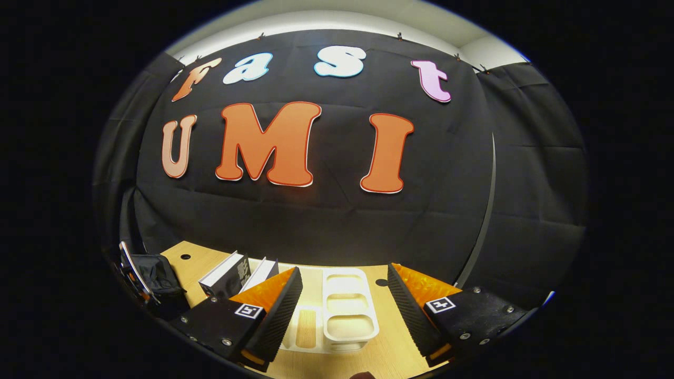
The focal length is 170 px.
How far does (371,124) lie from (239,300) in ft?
1.890

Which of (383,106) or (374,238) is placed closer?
(383,106)

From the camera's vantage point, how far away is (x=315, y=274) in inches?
15.02

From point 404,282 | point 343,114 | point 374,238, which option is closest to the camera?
point 404,282

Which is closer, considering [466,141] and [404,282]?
[404,282]

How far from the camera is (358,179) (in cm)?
55.6

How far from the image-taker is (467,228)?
2.049 ft

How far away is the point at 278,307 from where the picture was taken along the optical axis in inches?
2.99

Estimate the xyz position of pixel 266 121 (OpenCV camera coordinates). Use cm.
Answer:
(-24.2, -27.5, 48.7)

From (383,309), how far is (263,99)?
87.1 cm

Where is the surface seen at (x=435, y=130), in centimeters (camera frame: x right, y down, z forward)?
(36.8, -27.4, 52.6)

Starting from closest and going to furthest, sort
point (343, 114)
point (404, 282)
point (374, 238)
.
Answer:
1. point (404, 282)
2. point (343, 114)
3. point (374, 238)

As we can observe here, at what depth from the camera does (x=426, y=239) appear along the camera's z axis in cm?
63.5

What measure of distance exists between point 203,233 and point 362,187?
70.9cm

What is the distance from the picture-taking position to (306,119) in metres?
0.491

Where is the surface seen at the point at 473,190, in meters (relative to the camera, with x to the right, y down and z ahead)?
(0.607, -0.019, 0.587)

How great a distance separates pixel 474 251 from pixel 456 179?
18.52 inches

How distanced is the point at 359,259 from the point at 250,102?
0.811 metres

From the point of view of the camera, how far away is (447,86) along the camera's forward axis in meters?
0.483

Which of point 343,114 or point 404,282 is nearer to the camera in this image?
point 404,282

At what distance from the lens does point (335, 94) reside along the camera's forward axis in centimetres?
48.1

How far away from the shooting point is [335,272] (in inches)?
14.45

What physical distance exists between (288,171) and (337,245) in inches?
13.92
